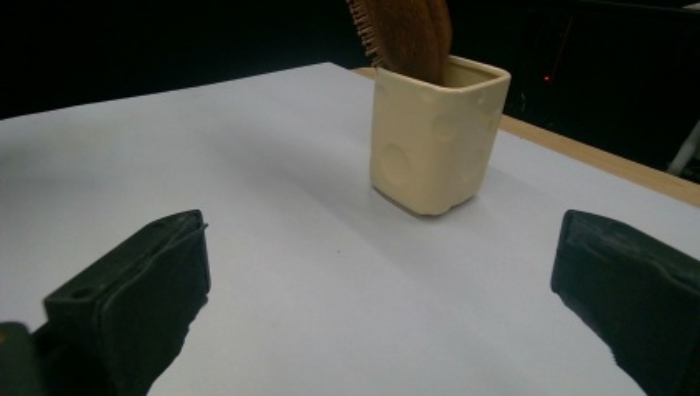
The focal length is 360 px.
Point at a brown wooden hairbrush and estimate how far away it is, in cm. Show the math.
Location: (405, 27)
Opposite edges: (364, 42), (449, 42)
Span in the image = 449 − 364 = 85 px
Real span ≈ 6.4 cm
Distance = focal length × real span ÷ span in the image = 360 × 6.4 ÷ 85 = 27.1 cm
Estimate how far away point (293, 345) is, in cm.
20.0
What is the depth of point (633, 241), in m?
0.068
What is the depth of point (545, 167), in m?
0.374
